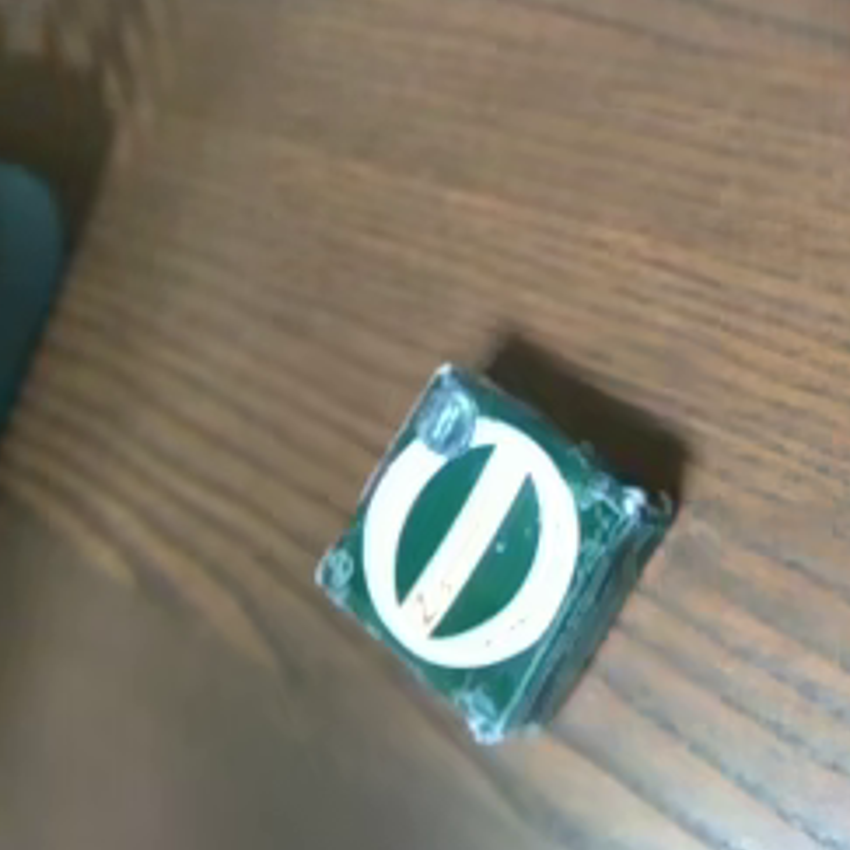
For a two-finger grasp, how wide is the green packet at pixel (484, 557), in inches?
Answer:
2.6 inches
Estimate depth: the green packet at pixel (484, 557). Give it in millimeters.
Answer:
258 millimeters
